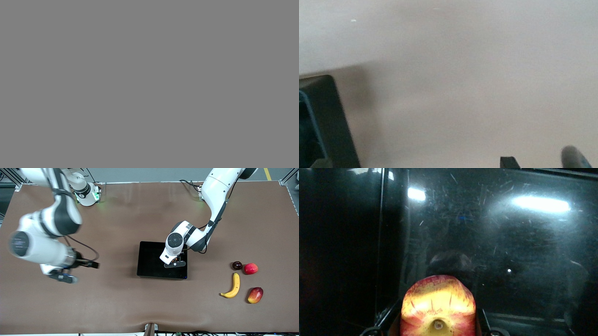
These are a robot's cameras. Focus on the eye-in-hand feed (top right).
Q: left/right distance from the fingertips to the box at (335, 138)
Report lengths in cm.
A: I'd say 14.9cm to the left.
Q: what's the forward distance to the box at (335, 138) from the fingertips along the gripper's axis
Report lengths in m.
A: 0.289m ahead.
